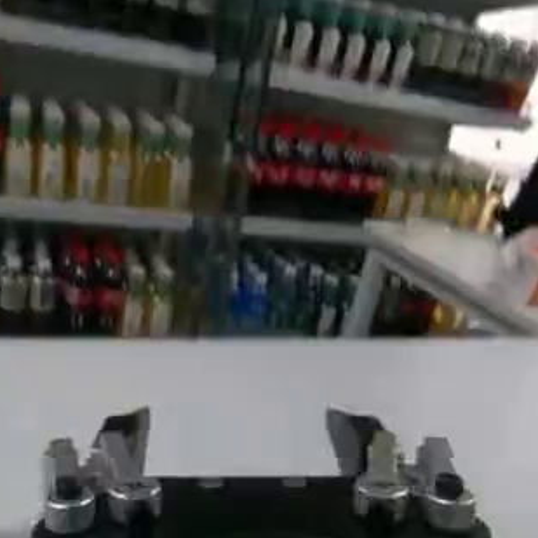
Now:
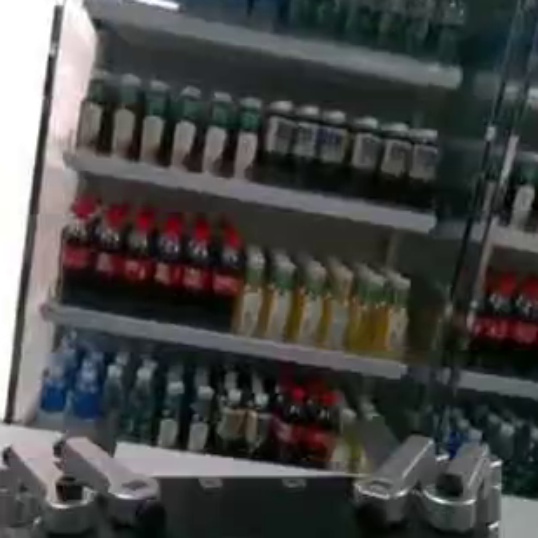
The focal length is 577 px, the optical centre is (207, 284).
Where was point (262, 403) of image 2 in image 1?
[45, 268]
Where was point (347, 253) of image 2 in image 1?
[133, 101]
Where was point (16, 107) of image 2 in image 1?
out of view
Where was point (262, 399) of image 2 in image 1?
[45, 265]
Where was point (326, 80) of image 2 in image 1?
out of view
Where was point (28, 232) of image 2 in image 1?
out of view
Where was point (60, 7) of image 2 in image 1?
out of view
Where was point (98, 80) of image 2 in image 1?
out of view
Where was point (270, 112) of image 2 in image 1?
out of view
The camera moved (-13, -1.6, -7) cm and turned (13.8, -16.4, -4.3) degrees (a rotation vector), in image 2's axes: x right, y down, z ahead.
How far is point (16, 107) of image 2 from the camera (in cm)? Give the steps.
Match in image 1: out of view, so can't triangulate
Depth by eye ≈ 189.7 cm
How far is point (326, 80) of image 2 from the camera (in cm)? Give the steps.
Match in image 1: out of view, so can't triangulate
Depth by eye ≈ 151.8 cm
